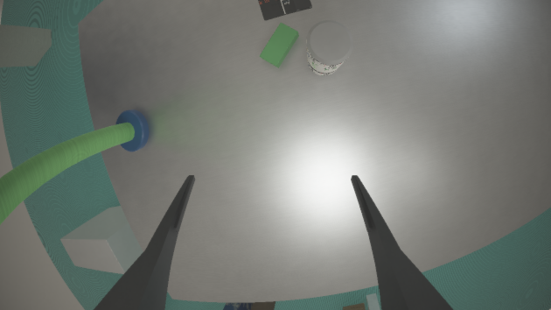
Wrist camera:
(1) Work out how far the card at x=282, y=5 is from the block at x=279, y=45. [m] Just the number.
Solution: 0.08
(2) What is the distance between the camera and pixel x=97, y=168 in m? Just the number.
Solution: 1.53
(3) Now find how far pixel x=162, y=159 is from pixel x=267, y=208. [m] Just the number.
Solution: 0.24
(4) Find the distance between the block at x=279, y=45 and the camera. [m] Just the number.
Solution: 0.33
(5) Which has the larger distance to the camera, pixel x=162, y=159 or the card at x=282, y=5?
Solution: pixel x=162, y=159
